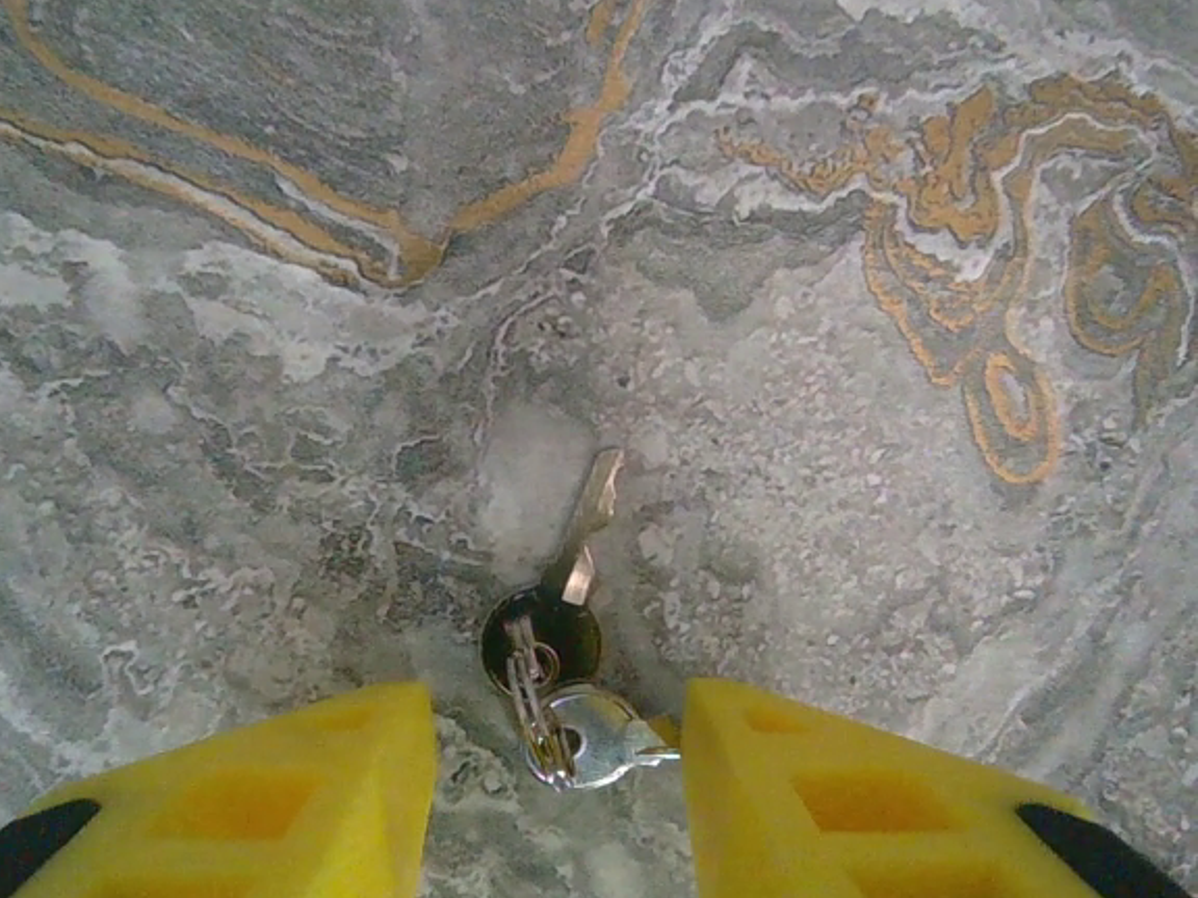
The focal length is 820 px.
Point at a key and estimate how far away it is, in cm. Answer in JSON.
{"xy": [612, 738], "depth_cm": 9.6}
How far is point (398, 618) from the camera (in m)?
0.092
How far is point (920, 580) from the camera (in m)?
0.098
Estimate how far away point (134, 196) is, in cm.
8.5
